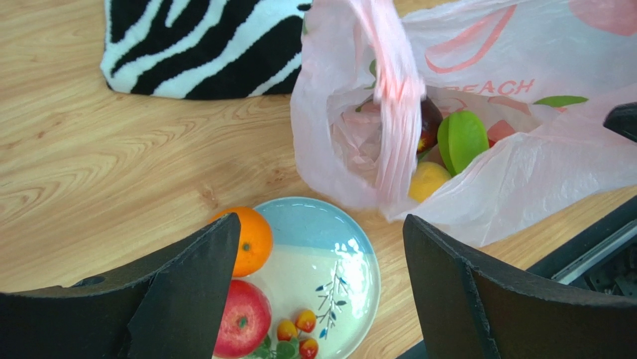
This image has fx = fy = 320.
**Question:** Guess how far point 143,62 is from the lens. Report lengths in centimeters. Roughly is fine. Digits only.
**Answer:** 40

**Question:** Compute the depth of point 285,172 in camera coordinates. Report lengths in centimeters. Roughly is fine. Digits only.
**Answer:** 43

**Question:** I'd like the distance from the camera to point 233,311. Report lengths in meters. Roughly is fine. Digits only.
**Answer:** 0.31

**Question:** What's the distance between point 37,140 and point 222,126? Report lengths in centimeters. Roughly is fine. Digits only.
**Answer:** 21

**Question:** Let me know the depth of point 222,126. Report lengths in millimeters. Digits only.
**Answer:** 427

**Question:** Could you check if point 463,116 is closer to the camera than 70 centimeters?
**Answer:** Yep

